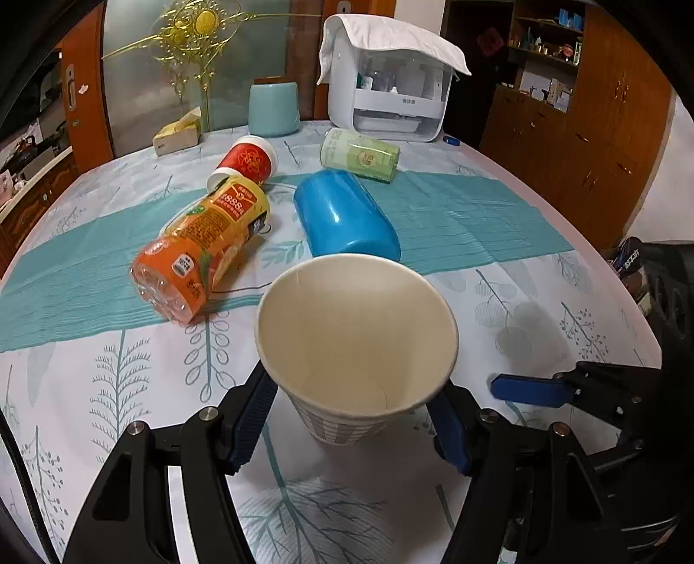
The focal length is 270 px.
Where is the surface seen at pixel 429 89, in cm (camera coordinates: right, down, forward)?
(19.1, -46.5, 45.0)

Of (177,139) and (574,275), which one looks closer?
(574,275)

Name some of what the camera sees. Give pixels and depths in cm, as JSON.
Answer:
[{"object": "white appliance", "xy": [385, 95], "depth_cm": 41.9}, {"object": "blue tumbler", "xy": [344, 216], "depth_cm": 19.1}, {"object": "red-labelled jar", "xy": [249, 160], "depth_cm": 25.9}, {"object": "paper cup", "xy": [356, 339], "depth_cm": 13.4}, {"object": "pale green canister", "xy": [359, 154], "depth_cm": 32.1}, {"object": "orange drink bottle", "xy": [203, 247], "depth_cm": 16.1}]

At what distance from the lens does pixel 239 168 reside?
250mm

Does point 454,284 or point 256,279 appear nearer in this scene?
point 256,279

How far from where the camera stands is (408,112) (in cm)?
45.9

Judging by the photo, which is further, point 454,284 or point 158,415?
point 454,284

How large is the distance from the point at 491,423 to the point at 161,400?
18.2 cm

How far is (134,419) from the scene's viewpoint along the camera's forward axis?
0.397 ft

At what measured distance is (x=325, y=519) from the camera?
104 mm

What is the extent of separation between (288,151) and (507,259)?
391 millimetres

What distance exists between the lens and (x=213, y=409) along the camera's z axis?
75 millimetres

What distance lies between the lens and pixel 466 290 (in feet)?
0.75

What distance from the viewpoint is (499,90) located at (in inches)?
53.73

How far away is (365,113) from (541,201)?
42.1 centimetres

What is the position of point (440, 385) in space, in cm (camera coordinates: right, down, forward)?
(3.0, 2.9, 7.8)

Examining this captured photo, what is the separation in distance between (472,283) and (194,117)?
622 mm

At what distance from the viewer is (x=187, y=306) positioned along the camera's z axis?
0.15 metres
